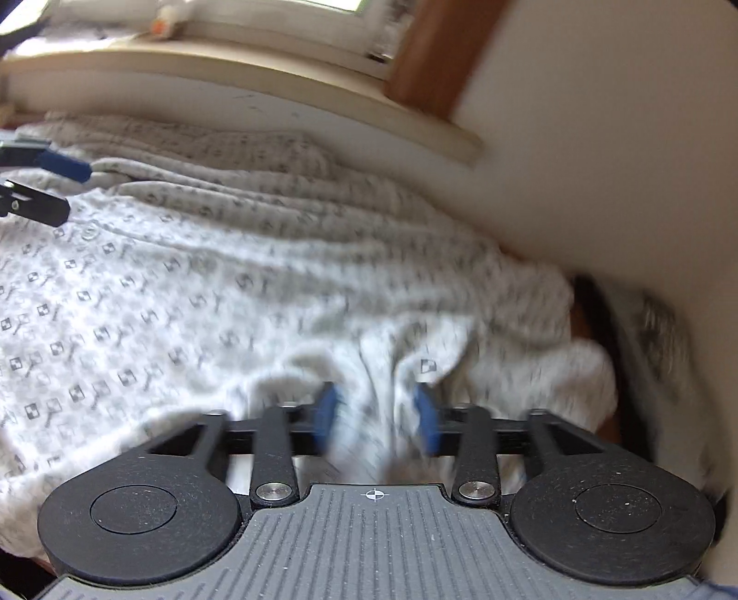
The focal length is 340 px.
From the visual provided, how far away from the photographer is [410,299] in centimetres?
26.6

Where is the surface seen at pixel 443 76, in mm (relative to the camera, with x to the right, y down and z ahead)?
(63, -221, 275)

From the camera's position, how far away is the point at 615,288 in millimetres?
418

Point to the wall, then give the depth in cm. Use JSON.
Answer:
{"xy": [607, 154], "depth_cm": 30.9}

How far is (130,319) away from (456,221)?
12.50 inches

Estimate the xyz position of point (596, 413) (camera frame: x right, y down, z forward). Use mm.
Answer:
(190, 91, 247)

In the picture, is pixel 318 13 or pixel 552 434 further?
pixel 318 13

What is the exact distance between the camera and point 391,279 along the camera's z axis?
0.905 feet

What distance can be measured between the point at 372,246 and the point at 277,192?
3.84 inches

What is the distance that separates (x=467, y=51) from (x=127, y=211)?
1.083 feet

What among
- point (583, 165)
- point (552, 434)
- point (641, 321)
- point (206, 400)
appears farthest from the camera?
point (641, 321)

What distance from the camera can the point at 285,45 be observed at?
339mm

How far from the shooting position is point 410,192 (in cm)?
34.5

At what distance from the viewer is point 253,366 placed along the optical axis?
0.185 m

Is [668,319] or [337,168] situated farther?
[668,319]

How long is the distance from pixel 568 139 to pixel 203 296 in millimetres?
381

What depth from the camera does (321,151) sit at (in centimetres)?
32.7

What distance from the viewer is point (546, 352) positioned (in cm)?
27.5
